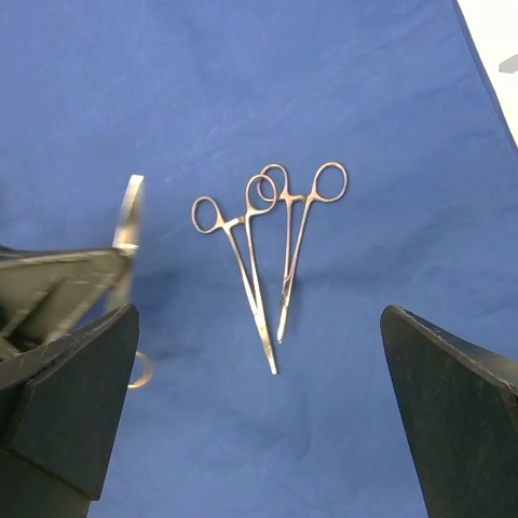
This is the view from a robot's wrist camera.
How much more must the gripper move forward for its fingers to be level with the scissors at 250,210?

5.7 inches

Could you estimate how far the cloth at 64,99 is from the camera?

15.2 inches

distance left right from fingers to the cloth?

7.1 inches left

